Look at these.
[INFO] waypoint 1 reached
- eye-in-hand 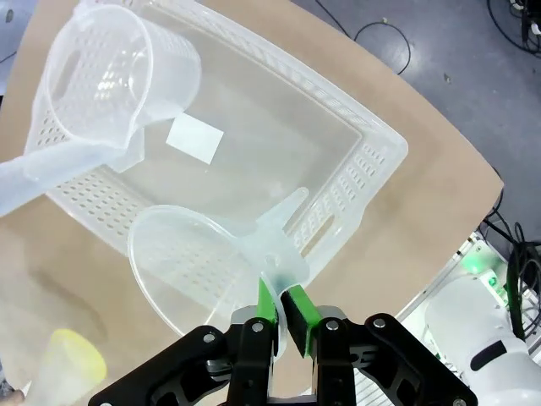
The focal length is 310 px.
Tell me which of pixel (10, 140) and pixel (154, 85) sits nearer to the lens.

Pixel (154, 85).

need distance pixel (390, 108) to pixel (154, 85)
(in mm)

Approximately 207 mm.

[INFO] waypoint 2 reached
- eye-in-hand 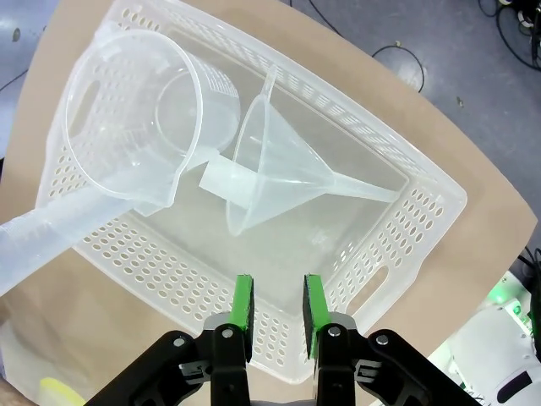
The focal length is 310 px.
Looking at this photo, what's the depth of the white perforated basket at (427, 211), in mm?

Approximately 212 mm.

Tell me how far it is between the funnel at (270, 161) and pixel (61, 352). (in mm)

Approximately 467 mm.

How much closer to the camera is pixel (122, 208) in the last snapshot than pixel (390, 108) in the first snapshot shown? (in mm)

40 mm.

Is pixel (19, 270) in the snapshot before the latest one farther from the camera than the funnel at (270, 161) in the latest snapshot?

Yes.

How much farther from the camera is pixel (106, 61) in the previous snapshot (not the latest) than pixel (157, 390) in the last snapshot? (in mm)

179 mm.

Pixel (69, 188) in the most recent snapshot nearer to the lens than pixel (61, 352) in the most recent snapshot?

Yes.

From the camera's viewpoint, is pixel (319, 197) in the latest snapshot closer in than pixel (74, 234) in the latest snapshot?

No.

